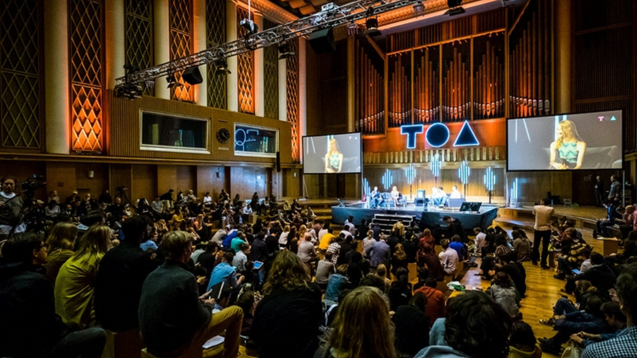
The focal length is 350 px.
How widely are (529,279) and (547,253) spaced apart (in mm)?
1118

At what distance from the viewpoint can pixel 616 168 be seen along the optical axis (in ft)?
29.2

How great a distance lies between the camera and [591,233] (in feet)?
26.1

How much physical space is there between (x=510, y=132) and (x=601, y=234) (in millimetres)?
4491

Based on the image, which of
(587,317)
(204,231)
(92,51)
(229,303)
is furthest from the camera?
(92,51)

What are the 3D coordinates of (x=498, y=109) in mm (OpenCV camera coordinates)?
(7148, -2761, 13192)

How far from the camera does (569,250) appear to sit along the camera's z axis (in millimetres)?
5416

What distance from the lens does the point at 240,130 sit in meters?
14.3

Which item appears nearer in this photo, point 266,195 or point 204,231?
point 204,231

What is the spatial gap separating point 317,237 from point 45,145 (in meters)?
7.94

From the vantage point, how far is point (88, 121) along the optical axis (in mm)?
10600

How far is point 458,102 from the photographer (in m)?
14.2

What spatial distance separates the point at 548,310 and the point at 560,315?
0.72 meters

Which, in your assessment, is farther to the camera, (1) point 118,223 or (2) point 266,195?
(2) point 266,195

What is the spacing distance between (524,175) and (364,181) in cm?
637

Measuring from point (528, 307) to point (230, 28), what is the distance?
45.7 ft

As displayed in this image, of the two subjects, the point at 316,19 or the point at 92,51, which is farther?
the point at 92,51

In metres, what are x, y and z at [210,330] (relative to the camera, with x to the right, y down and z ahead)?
(-0.79, 1.12, 2.65)

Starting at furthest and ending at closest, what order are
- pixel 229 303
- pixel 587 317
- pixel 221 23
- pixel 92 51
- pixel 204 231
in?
1. pixel 221 23
2. pixel 92 51
3. pixel 204 231
4. pixel 229 303
5. pixel 587 317

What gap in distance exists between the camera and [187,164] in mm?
12865

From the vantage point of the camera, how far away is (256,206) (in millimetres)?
11965

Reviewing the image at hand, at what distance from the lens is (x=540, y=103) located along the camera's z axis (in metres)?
12.0

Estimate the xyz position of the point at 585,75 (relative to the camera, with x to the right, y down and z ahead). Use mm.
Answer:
(9498, -3676, 11604)
